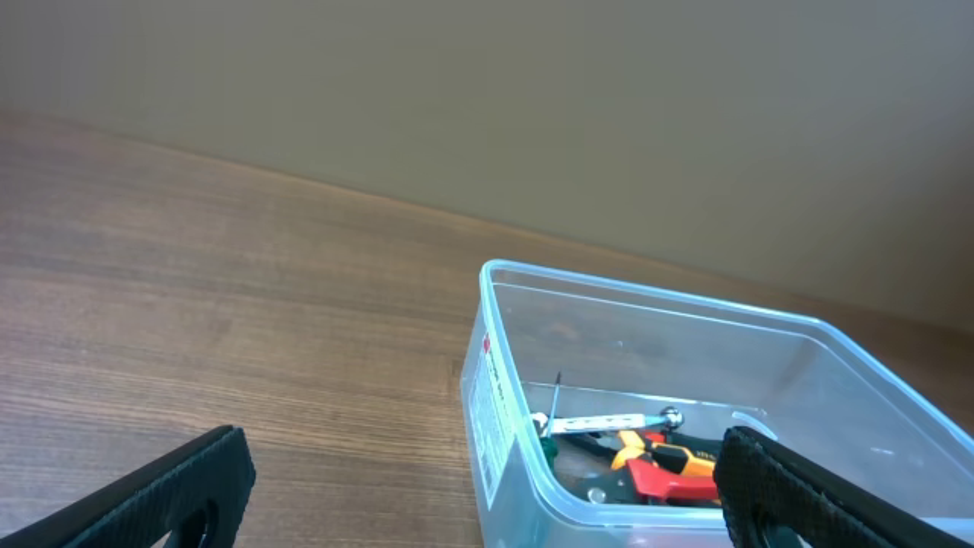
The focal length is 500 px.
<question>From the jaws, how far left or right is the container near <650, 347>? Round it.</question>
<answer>right by 0.13 m</answer>
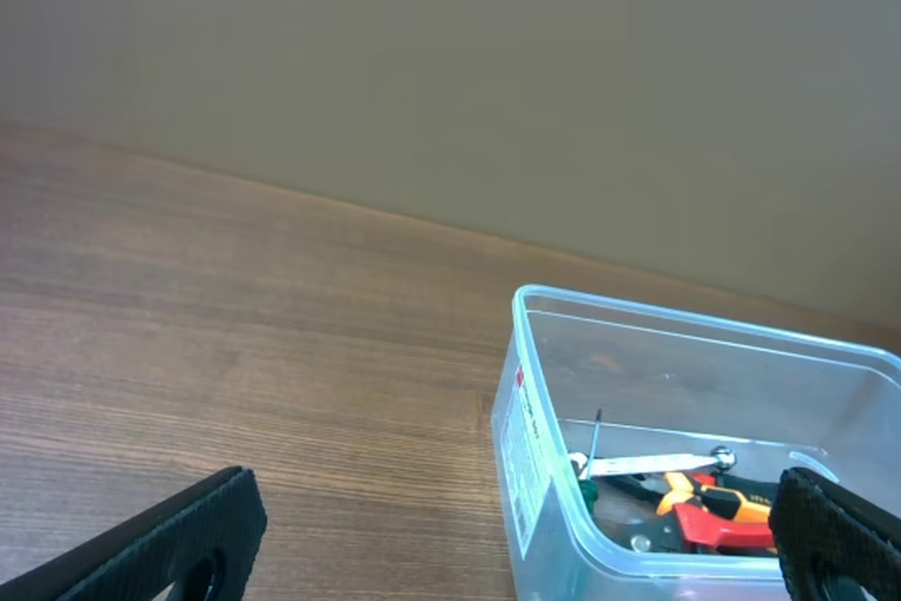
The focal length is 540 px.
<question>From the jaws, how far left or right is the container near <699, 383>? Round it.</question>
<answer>right by 0.13 m</answer>
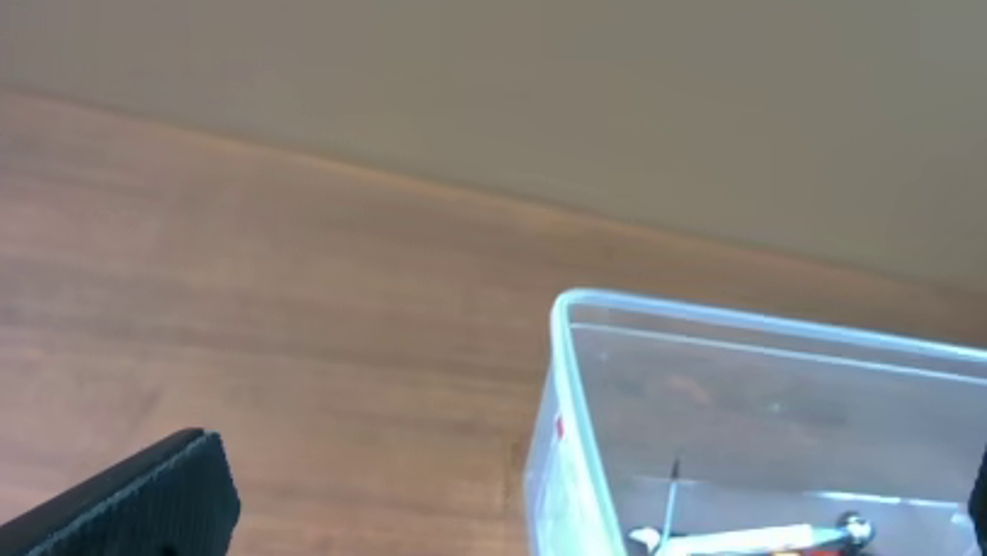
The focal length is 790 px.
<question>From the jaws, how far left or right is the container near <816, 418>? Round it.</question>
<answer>right by 0.10 m</answer>
